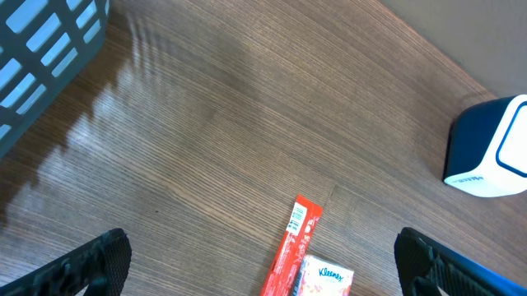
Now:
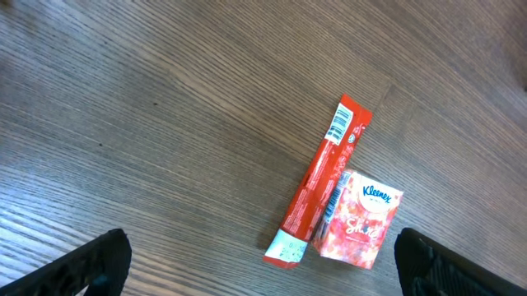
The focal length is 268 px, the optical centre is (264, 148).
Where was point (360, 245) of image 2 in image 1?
out of view
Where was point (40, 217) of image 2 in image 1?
out of view
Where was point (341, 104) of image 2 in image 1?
[296, 203]
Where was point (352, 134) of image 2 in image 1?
[308, 225]
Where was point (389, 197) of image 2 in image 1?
[342, 277]
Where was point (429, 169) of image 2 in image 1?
[378, 250]
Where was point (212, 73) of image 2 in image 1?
[199, 187]
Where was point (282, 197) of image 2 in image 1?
[255, 282]
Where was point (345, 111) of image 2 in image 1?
[300, 208]
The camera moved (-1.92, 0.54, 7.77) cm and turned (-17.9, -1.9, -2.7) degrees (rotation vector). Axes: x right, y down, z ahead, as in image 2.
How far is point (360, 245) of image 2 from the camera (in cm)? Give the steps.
Same point in image 1: out of view, so can't triangulate
Estimated depth ~ 22.1 cm
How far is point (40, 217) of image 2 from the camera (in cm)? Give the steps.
Same point in image 1: out of view, so can't triangulate
Estimated depth ~ 17.9 cm
